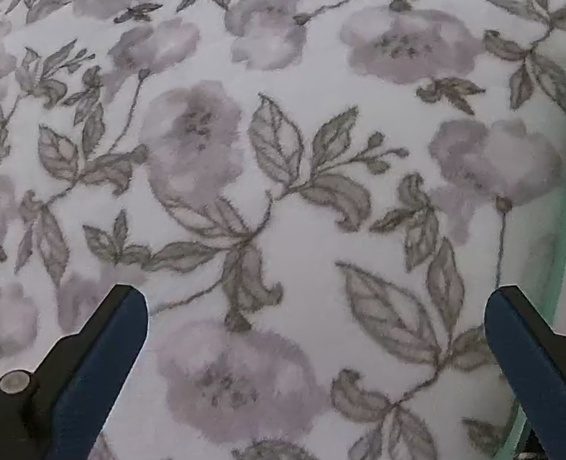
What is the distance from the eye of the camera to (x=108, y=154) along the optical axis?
0.797 ft

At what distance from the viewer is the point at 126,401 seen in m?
0.20

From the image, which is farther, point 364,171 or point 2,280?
point 2,280

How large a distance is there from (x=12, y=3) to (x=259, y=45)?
0.28 metres

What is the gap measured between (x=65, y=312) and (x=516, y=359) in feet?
0.71

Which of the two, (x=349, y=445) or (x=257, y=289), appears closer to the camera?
(x=349, y=445)

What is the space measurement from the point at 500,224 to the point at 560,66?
103mm

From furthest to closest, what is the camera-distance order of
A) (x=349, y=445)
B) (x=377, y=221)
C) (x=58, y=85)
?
(x=58, y=85) > (x=377, y=221) > (x=349, y=445)

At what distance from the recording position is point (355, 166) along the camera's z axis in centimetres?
21.0

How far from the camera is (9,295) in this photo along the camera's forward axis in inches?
9.13

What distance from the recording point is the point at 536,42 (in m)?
0.20

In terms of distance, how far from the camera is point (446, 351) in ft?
0.58

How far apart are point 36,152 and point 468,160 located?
261 millimetres

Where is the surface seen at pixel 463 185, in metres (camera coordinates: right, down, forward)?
(0.085, -0.019, 0.195)

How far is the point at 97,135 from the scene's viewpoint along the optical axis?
0.25 meters

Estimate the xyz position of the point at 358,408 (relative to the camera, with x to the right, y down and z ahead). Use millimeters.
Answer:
(31, 79, 180)

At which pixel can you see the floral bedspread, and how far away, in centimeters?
(244, 106), 23.2 centimeters

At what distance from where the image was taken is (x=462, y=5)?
8.67 inches
